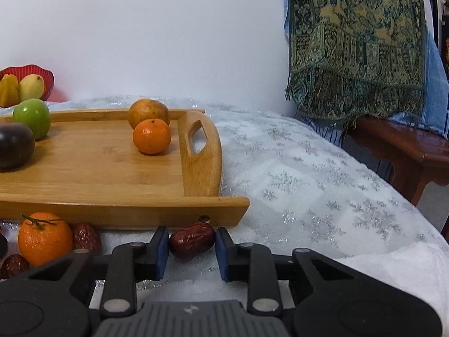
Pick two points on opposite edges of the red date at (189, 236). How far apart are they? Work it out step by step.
True size ≈ 1.8 cm
Endpoints: (185, 227), (198, 254)
Size in the image = √((198 − 185)² + (254 − 227)²) = 30 px
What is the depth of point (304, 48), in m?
0.646
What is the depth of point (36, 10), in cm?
58.3
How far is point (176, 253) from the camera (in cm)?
13.7
